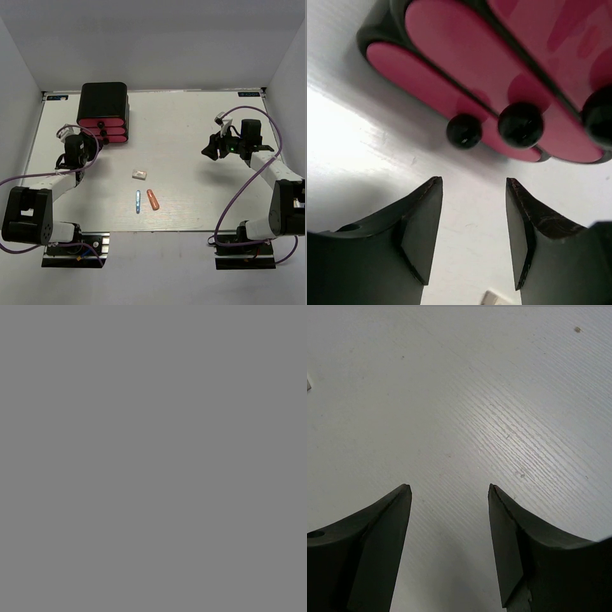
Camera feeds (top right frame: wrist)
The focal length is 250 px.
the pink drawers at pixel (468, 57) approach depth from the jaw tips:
0.045 metres
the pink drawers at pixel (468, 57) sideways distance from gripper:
0.003 metres left
